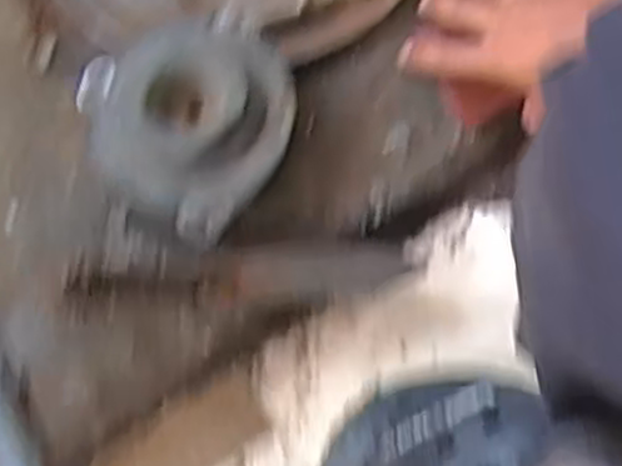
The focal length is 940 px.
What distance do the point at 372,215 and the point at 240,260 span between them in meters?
0.095

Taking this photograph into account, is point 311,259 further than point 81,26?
No

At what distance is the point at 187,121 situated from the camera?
0.595m

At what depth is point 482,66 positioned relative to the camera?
23.45 inches

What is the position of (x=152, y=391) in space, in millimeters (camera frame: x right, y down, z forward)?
(-99, 98, 615)

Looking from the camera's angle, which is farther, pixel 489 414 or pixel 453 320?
pixel 453 320

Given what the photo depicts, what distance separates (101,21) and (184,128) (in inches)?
5.02

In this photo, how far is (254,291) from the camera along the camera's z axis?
598 mm

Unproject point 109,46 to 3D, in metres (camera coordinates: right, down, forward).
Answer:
(-0.142, -0.132, 0.660)

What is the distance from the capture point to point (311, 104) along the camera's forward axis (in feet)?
2.123

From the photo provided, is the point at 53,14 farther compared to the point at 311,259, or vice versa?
the point at 53,14

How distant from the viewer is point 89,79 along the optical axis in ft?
2.063

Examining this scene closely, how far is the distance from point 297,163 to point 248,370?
141 millimetres

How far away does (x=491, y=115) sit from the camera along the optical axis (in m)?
0.638

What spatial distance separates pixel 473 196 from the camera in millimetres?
639

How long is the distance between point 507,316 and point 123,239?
253 mm

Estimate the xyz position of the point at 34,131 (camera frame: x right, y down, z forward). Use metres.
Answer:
(-0.191, -0.071, 0.660)

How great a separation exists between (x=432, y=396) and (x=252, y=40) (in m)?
0.257

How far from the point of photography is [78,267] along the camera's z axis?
1.891ft

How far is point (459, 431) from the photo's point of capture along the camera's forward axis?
561mm

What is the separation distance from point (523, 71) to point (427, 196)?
0.362ft
